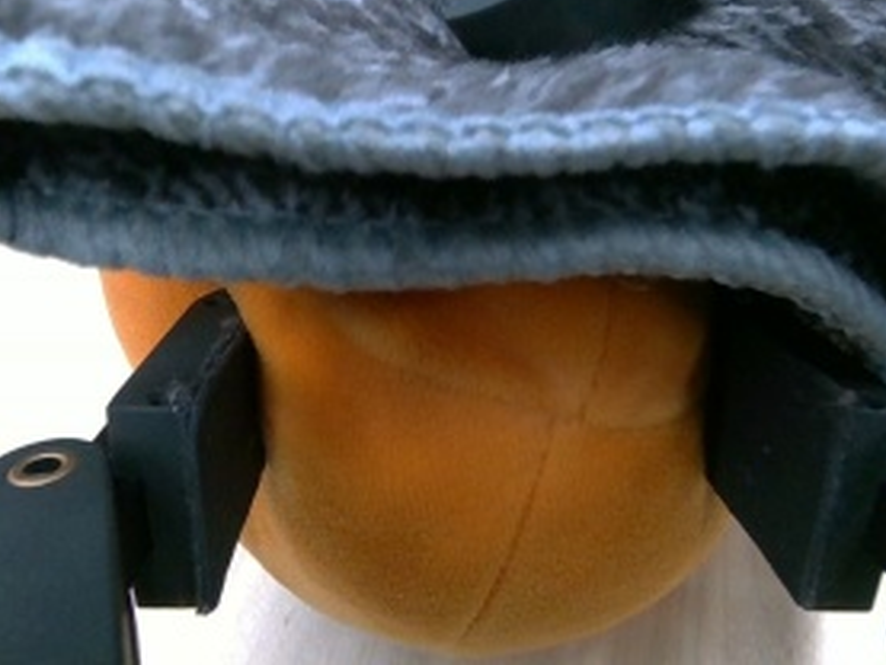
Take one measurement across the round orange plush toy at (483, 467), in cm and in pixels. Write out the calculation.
True size ≈ 5.6 cm
Endpoints: (267, 471), (702, 463)
Size in pixels = sqrt((702 - 267)^2 + (471 - 463)^2) = 435 px
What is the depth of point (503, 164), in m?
0.053
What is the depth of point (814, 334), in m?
0.079
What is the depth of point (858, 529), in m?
0.069
